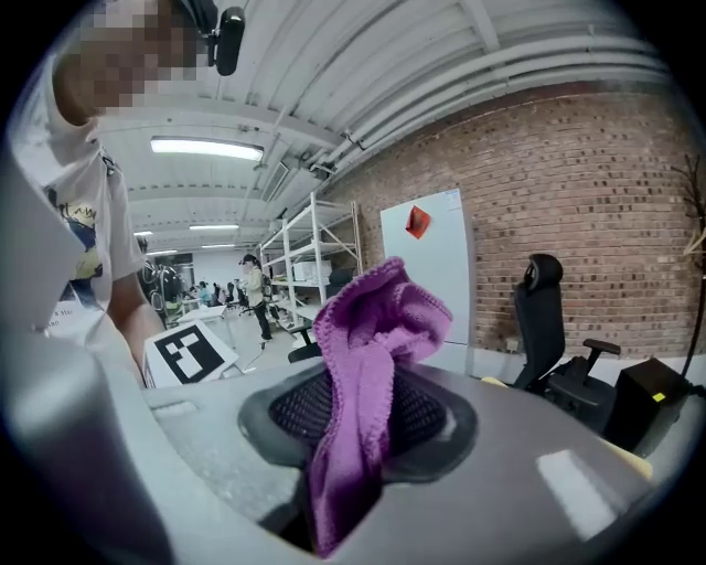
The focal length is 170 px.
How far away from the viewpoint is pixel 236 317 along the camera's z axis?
161.98 inches

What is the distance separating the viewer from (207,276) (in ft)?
12.741

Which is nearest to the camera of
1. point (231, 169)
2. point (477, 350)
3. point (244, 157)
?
point (477, 350)

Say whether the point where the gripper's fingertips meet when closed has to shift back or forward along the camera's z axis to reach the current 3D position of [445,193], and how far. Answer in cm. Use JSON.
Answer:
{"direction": "forward", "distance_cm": 64.1}

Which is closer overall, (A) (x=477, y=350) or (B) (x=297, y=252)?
(A) (x=477, y=350)

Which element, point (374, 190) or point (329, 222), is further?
point (329, 222)

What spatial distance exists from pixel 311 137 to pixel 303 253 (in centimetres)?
138.2

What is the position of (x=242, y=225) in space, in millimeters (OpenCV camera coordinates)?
(-3066, -1379, 3863)

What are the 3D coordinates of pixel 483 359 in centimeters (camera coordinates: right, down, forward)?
(108.8, 70.3, 113.5)

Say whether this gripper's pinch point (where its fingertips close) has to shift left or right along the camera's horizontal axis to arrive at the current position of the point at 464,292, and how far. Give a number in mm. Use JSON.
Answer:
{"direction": "right", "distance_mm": 557}

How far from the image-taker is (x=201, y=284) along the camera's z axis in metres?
3.645

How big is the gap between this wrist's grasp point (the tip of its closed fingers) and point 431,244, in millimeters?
879

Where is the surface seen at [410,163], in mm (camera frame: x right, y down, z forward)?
(540, -1122, 1425)

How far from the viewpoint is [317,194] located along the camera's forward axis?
8.507 ft

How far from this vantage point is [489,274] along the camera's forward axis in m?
1.082

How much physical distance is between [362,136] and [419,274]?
1.558 m

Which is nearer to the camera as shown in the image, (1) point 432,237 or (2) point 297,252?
(1) point 432,237

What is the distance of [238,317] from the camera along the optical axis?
163.07 inches

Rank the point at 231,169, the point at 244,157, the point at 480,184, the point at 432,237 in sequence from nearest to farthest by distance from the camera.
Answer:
1. the point at 432,237
2. the point at 480,184
3. the point at 244,157
4. the point at 231,169

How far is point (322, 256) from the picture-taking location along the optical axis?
104.08 inches

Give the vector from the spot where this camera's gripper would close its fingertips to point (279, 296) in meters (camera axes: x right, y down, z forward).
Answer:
(-1.721, 0.382, 3.438)

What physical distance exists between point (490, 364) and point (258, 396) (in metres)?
1.714

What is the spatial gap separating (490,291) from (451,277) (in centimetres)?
62.7

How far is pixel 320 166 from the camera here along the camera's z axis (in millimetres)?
1871

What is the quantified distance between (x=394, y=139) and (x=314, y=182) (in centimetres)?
132.8

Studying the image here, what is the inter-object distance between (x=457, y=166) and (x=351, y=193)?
1339 mm

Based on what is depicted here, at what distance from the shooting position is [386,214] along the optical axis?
40.18 inches
